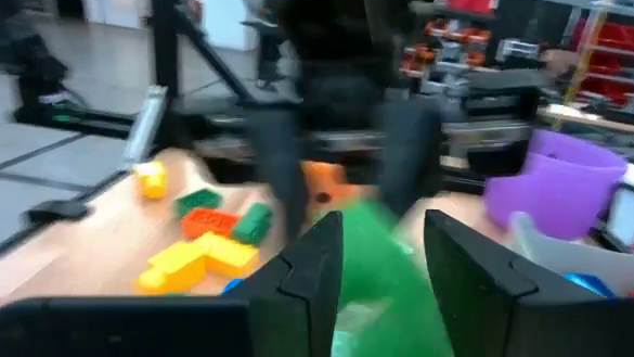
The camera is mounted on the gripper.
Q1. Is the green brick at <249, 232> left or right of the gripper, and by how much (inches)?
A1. 4.7 inches to the left

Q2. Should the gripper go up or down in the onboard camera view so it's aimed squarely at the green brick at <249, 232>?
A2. down

